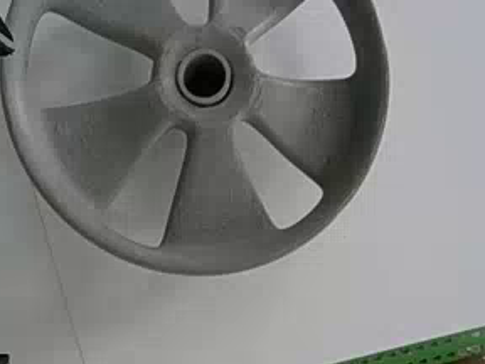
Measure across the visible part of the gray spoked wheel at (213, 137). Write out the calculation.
Actual span ≈ 27.0 cm
Edge pixels: (14, 137), (379, 137)
Span in pixels = 379 - 14 = 365 px
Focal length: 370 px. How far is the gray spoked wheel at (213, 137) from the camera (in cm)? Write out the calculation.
Distance = focal length · actual span / span in pixels = 370 · 27.0 / 365 = 27.4 cm
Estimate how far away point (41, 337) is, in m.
0.390
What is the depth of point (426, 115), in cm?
36.8
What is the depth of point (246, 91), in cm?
26.1
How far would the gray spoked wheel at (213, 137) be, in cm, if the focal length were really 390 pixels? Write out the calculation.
Distance = focal length · actual span / span in pixels = 390 · 27.0 / 365 = 28.8 cm
